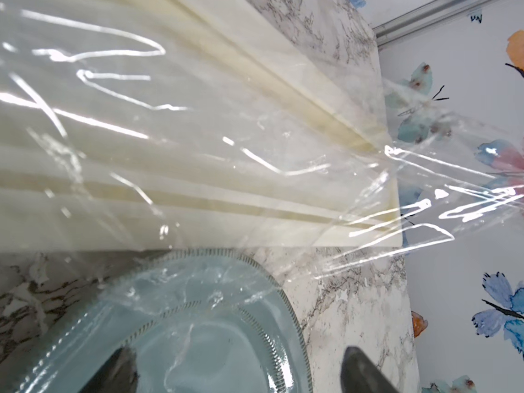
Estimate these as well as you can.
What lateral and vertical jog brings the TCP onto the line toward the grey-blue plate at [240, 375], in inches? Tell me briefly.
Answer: 0.2 inches right and 3.8 inches down.
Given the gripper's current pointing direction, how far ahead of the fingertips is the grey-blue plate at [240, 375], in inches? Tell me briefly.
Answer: It's 2.3 inches.
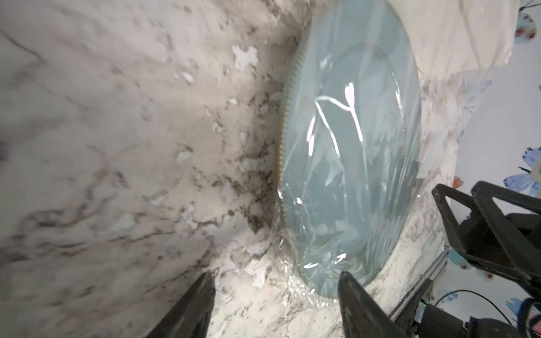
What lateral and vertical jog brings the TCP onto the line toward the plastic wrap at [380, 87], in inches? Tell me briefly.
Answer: 3.1 inches right and 3.0 inches up.
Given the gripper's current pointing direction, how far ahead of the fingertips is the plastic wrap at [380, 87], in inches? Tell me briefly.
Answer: It's 3.5 inches.
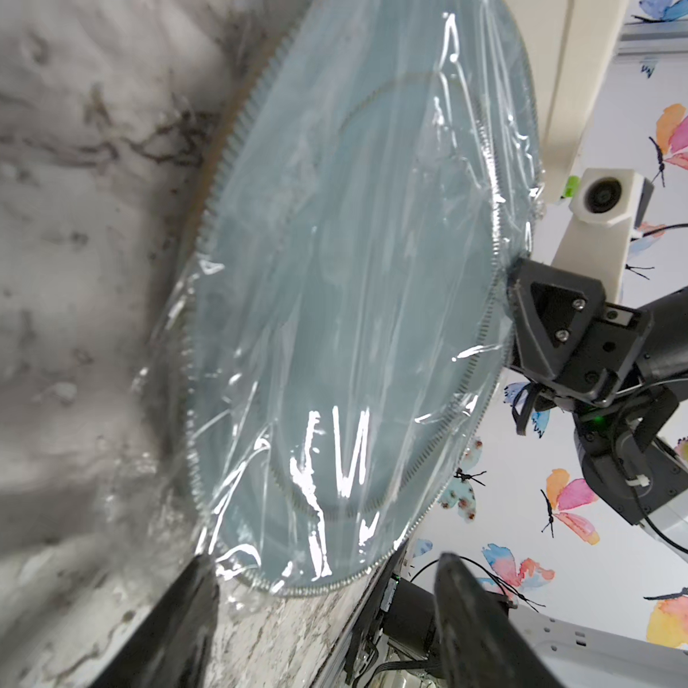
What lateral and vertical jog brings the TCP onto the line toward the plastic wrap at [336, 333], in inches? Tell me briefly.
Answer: 0.2 inches right and 1.6 inches up.
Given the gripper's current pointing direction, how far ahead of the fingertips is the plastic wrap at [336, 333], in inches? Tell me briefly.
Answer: It's 1.7 inches.
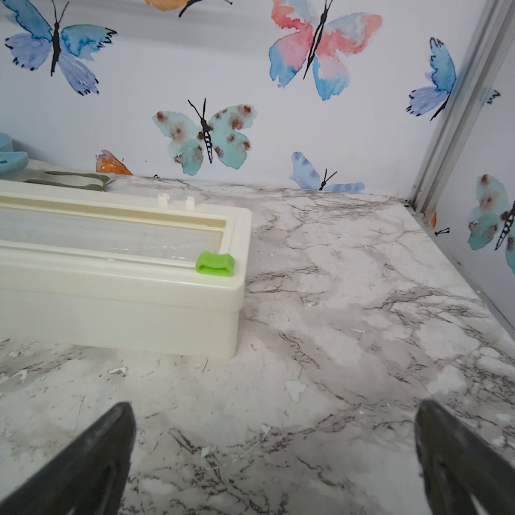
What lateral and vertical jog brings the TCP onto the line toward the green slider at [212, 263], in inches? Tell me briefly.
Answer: 1.3 inches left and 0.2 inches up.
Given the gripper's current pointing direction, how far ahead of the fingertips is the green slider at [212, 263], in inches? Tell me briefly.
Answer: It's 3.6 inches.
